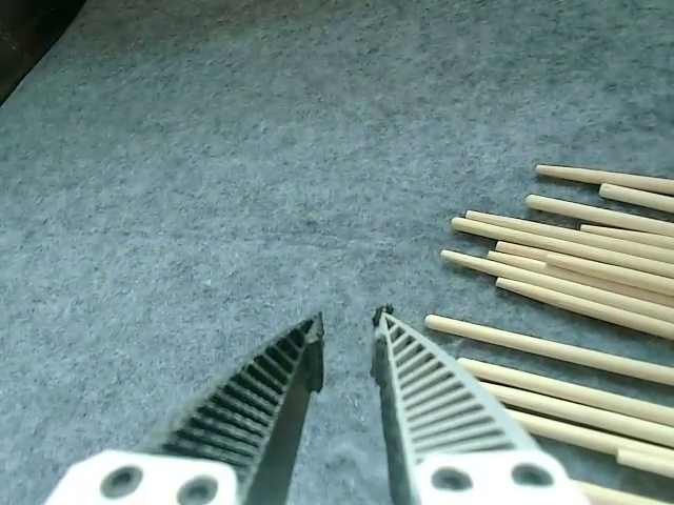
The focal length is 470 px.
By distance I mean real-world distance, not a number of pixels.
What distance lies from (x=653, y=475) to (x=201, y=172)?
26.0cm

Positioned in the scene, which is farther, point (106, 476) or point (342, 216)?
point (342, 216)

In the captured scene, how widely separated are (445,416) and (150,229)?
23.5 centimetres

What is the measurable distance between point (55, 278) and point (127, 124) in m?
0.128

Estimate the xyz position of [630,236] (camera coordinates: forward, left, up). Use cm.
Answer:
(18.0, -11.1, 0.6)

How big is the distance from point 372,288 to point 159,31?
13.25 inches

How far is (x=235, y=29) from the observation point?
0.372m

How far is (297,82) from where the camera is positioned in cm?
30.9

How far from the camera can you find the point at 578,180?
0.203 meters

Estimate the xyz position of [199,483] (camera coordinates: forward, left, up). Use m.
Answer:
(0.072, 0.021, -0.035)

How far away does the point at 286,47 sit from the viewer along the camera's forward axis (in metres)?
0.335

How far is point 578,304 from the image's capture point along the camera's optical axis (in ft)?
0.566

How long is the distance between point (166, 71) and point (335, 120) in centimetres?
17.5

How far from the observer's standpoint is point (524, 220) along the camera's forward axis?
0.650ft

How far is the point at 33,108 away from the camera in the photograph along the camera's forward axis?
16.25 inches

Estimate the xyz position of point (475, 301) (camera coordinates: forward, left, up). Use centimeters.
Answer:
(19.1, -5.6, -2.0)

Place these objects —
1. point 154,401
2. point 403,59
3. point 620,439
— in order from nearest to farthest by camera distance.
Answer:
point 620,439 → point 154,401 → point 403,59

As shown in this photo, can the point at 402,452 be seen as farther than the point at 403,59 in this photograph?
No

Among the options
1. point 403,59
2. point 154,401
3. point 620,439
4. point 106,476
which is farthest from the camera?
point 403,59

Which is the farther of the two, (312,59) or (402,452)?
(312,59)

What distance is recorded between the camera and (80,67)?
425mm

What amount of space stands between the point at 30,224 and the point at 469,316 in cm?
29.4

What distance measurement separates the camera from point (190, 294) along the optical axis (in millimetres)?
242
